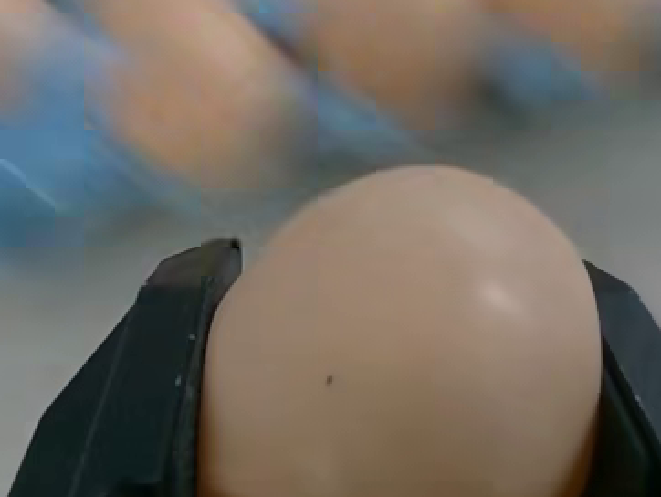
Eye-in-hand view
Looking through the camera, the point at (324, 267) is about 7.0 cm away.
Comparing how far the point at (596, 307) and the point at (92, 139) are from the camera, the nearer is the point at (596, 307).
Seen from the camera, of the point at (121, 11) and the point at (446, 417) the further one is the point at (121, 11).
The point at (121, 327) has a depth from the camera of 7.2 cm.
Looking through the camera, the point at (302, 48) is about 15.8 cm away.
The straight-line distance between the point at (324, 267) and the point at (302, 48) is 10.0 cm.
